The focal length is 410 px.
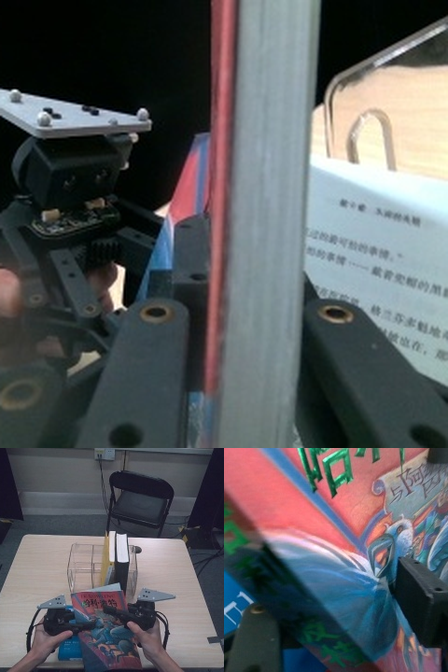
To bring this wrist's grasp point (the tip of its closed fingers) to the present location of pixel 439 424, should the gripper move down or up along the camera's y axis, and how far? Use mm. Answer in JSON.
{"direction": "down", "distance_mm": 18}

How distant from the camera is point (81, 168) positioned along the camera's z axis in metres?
0.20

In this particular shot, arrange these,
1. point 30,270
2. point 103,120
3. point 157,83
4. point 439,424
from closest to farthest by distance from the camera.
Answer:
point 439,424 < point 30,270 < point 103,120 < point 157,83

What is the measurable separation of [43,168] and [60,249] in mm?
40

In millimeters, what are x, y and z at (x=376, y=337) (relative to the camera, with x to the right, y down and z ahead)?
(25, 19, 69)

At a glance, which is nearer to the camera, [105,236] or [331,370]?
[331,370]

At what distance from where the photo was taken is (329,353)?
6.4 cm

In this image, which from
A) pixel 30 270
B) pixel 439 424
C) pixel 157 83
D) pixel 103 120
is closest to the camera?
pixel 439 424

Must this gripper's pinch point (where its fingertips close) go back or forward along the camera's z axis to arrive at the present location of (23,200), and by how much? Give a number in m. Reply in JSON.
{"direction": "forward", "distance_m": 0.097}

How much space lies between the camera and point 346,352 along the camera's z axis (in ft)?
0.21

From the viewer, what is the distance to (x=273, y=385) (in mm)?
60

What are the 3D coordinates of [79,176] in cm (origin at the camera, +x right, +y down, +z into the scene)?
(-7.4, -2.4, 20.1)

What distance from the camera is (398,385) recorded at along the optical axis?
0.06m

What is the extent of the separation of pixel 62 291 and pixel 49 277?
0.048 ft

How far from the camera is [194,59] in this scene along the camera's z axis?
113.1 centimetres

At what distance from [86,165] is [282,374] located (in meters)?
0.17

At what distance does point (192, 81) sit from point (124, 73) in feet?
0.64

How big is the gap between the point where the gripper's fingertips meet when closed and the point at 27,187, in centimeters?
13.4

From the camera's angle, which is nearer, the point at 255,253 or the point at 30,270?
the point at 255,253

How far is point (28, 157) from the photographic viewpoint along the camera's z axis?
190mm

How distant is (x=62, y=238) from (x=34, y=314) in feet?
0.14

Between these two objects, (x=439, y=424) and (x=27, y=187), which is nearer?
(x=439, y=424)

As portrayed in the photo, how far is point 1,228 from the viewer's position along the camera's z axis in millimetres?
194

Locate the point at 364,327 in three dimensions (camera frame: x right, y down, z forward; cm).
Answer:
(2.4, 1.8, 7.2)

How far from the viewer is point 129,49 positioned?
1.08m

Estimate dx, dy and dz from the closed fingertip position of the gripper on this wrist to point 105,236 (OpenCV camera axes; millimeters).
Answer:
(-64, 0, 105)

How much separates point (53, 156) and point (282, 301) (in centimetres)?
16.3
